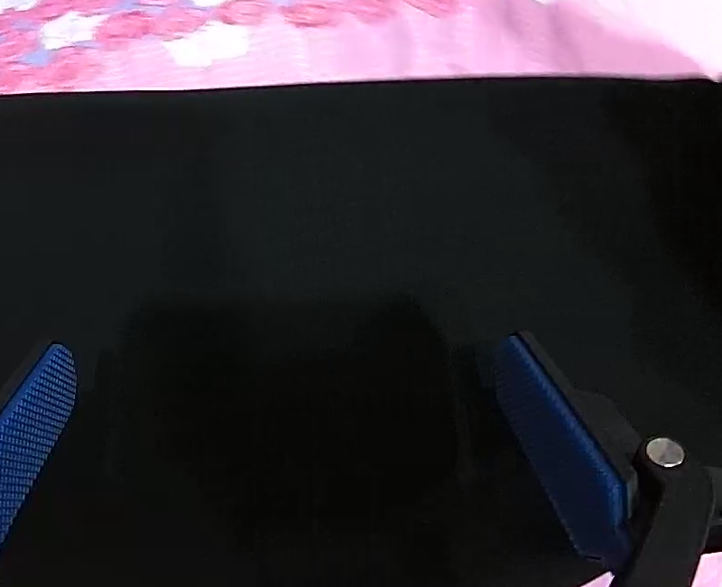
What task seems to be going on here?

No clear task is visible; the gripper is open with nothing between its jaws.

Need the farther of the pink floral bed sheet @ (465, 29) and pixel (393, 471) from the camera.

pink floral bed sheet @ (465, 29)

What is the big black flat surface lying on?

It appears to be lying on a pink floral cloth.

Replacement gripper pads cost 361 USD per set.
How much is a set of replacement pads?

361 USD

How far apart, point to point, are pixel (123, 585) and pixel (364, 230)? Measure in cm. Leave out the unit.

12.1

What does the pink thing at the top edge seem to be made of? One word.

Fabric

